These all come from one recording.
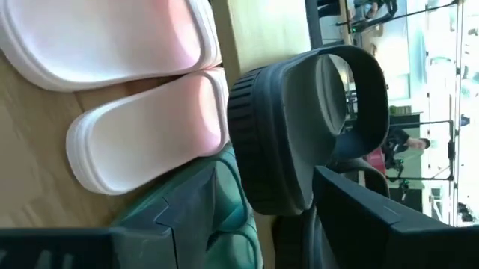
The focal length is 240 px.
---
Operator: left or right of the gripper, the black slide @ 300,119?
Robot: Right!
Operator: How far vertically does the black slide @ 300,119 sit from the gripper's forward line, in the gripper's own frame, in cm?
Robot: 0.7 centimeters up in the wrist view.
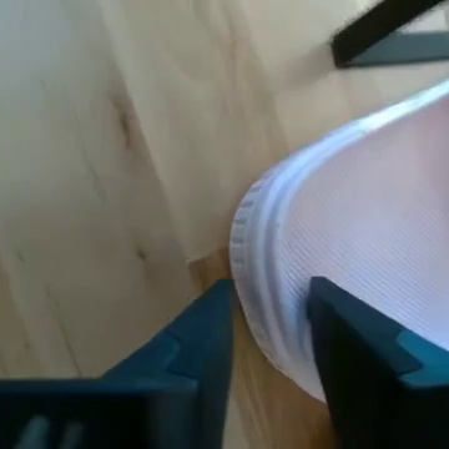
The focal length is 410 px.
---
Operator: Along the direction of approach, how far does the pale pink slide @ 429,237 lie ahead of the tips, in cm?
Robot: 2.5 centimeters ahead.
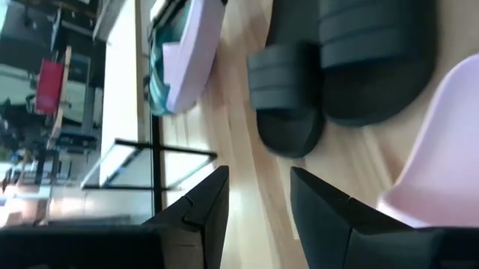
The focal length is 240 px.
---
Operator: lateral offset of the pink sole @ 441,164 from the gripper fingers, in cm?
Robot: That's 15.6 centimeters right.
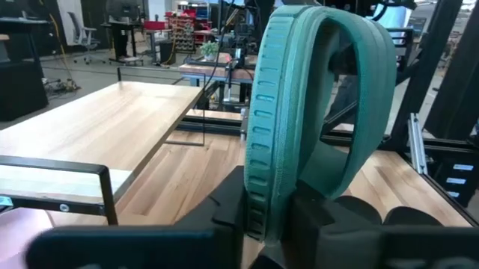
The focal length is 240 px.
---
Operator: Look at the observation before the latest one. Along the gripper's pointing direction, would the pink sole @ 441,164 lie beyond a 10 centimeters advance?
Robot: No.
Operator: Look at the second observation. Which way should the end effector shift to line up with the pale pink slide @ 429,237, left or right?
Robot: The pale pink slide @ 429,237? right.
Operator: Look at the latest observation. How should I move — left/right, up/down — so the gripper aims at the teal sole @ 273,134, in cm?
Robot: 0.1 centimeters right and 2.8 centimeters up should do it.
